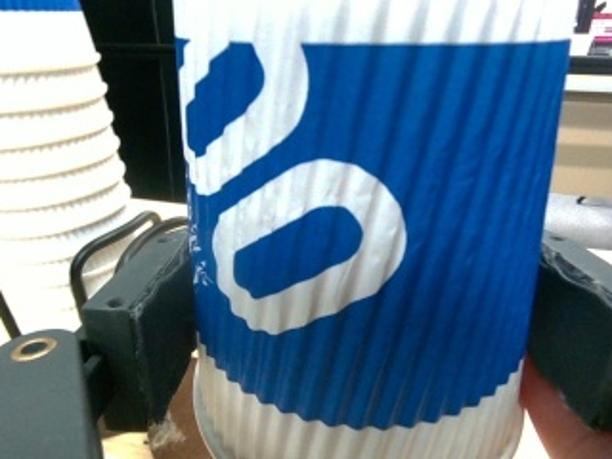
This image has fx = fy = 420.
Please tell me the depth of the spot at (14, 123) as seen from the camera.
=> 18.9cm
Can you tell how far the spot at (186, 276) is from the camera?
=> 8.2cm
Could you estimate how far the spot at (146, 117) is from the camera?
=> 138.7cm
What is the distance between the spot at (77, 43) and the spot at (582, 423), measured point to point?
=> 23.4cm
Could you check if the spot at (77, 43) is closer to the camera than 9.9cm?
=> No
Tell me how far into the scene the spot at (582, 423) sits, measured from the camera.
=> 7.0cm
